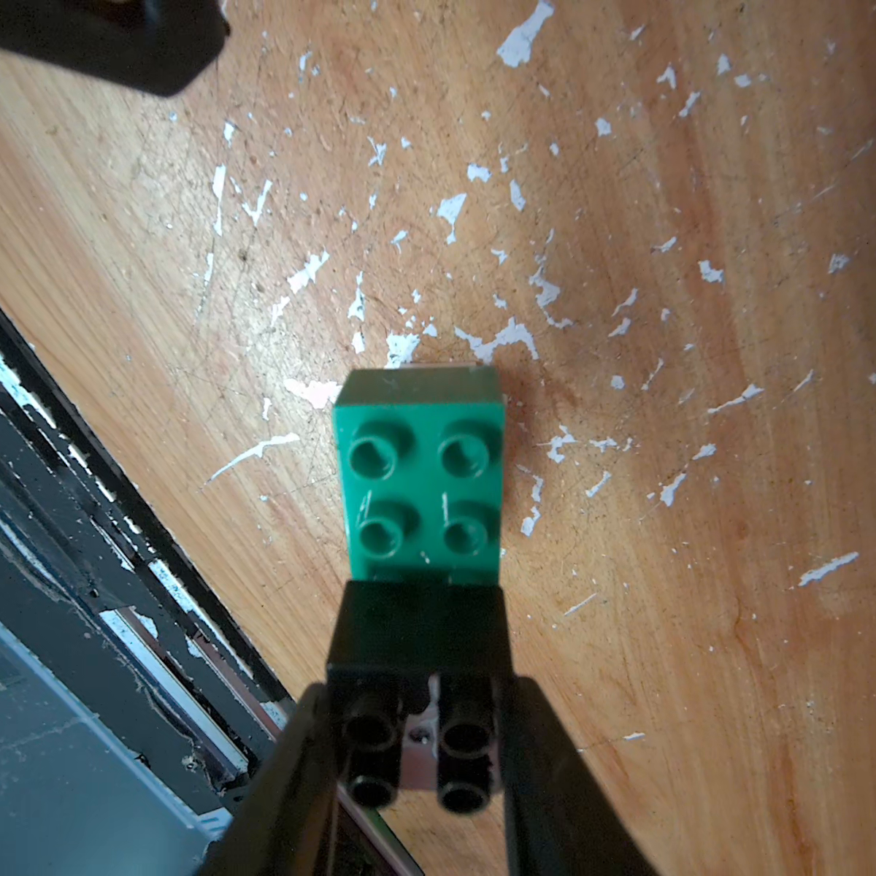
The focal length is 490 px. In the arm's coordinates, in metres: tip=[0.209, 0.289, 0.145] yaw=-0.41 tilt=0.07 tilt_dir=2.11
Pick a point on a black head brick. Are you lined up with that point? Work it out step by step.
Black head brick: pixel (420, 644)
Spot straight below the gripper: (425, 707)
Gap right in the image ≈ -0.001 m
Gap up in the image ≈ 0.018 m
Image right, in the arm's axes = (cos(yaw), sin(yaw)) = (cos(-0.41), sin(-0.41)) = (0.917, -0.399)
Image up, in the arm's axes = (-sin(yaw), cos(yaw)) = (0.399, 0.917)
Move = gap right × image right + gap up × image up = -0.001 × (0.917, -0.399) + 0.018 × (0.399, 0.917) = (0.006, 0.017) m
New position = tip + move = (0.209, 0.289) + (0.006, 0.017) = (0.215, 0.306) m
Length of the move = √(0.006² + 0.017²) = 0.018 m
Lined up (within 0.02 m)? 0.018 < 0.02, so yes
